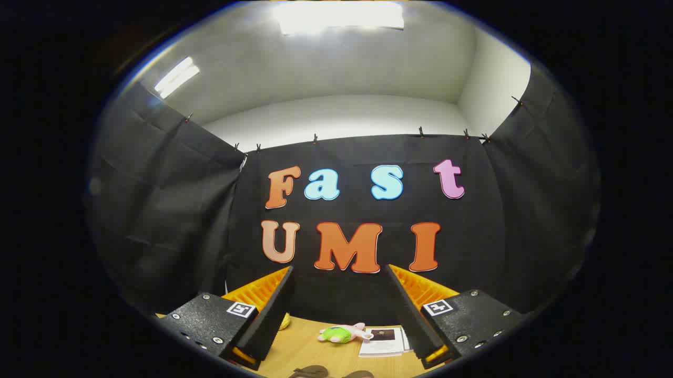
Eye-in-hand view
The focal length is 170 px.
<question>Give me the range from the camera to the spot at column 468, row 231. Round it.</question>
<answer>Roughly 76 cm.</answer>
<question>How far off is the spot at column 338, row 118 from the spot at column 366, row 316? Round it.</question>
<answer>Estimated: 276 cm.</answer>
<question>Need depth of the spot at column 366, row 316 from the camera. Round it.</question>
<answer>I'd estimate 70 cm.</answer>
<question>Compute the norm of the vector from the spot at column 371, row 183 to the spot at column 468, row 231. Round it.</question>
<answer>The distance is about 68 cm.</answer>
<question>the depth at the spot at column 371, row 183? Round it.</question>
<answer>Estimated at 103 cm.</answer>
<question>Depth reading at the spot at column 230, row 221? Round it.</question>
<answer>I'd say 116 cm.</answer>
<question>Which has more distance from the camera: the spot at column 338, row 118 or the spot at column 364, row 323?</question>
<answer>It's the spot at column 338, row 118.</answer>
